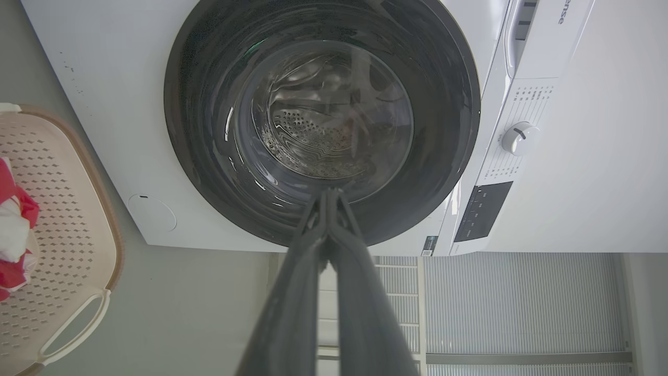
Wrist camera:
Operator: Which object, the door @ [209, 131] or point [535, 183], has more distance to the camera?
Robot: That would be point [535, 183].
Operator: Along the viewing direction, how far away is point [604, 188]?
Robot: 544 millimeters or so.
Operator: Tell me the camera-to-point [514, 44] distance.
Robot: Around 353 millimeters.
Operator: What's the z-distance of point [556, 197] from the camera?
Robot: It's roughly 559 millimeters from the lens.
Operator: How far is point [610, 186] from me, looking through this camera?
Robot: Maybe 540 millimeters.
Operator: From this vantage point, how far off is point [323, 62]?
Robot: The camera is 416 millimeters from point [323, 62].
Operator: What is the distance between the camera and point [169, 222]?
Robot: The camera is 584 millimeters from point [169, 222].
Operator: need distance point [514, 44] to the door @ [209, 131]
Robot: Estimated: 481 millimeters.
